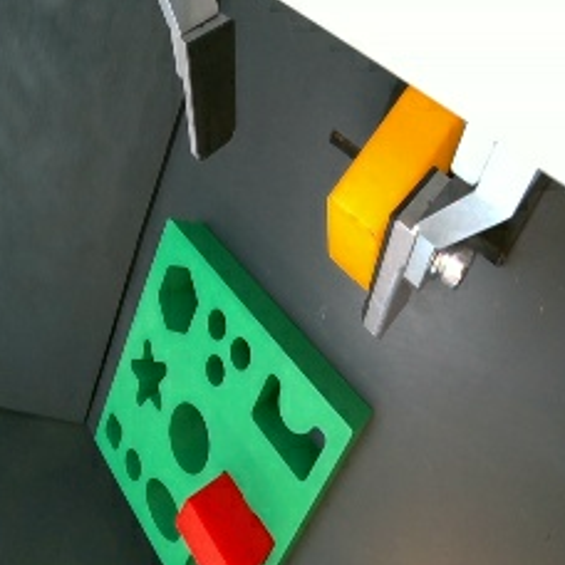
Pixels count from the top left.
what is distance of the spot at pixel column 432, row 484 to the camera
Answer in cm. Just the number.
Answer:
30.8
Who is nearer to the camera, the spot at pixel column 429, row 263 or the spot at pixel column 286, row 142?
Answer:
spot at pixel column 429, row 263
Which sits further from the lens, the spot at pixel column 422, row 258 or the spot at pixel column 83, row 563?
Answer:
spot at pixel column 83, row 563
